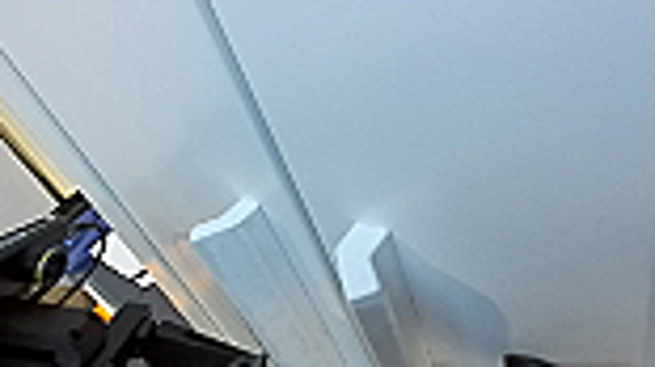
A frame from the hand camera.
**Of point (585,238) and point (141,162), which one is farther from the camera?**
point (141,162)

**Measure how far point (576,225) and point (585,238) are from each other. [mm]**
4

**Distance of point (513,166) from the lens? [mm]**
82

**What depth would a depth sensor at the camera report for point (530,200)? [mm]**
85

**What distance separates point (483,234) from the camera? [mm]**
99

**Is point (576,225) at a shallower depth than point (395,305)? True or false?**
True

